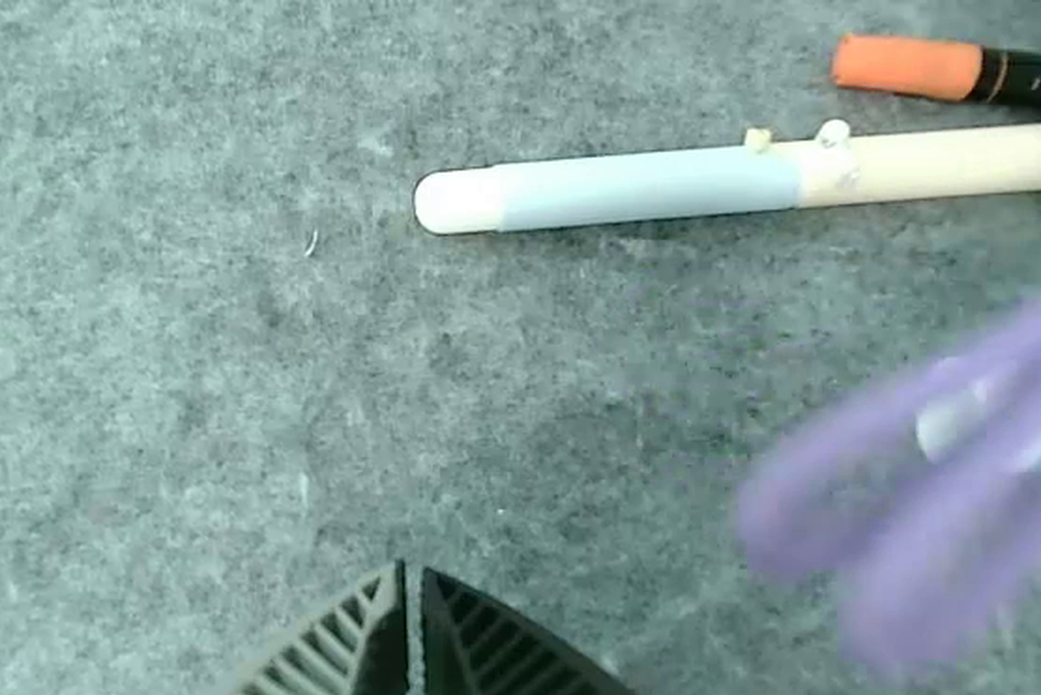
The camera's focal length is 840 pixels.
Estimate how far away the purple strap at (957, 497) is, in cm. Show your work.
Actual size: about 4.5 cm
Edge pixels: (890, 377), (1015, 600)
Size in pixels = sqrt((1015 - 890)^2 + (600 - 377)^2) = 256 px
Distance from the camera = focal length * actual size / size in pixels = 840 * 4.5 / 256 = 14.8 cm
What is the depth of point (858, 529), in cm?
15.2
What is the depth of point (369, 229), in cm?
16.3
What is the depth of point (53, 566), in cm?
14.8
